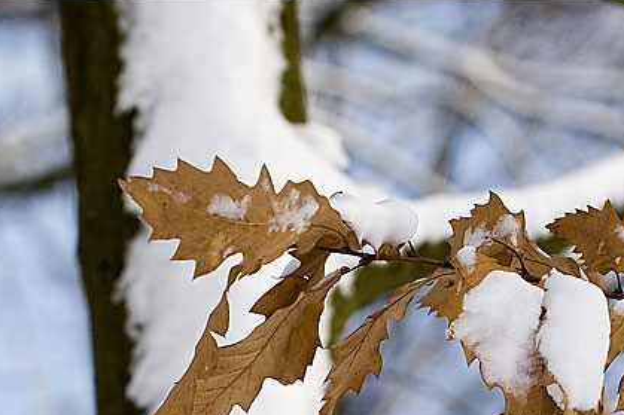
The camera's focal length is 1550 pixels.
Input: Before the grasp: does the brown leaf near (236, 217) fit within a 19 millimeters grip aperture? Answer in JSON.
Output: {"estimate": false}
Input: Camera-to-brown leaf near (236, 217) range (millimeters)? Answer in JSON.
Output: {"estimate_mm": 570}
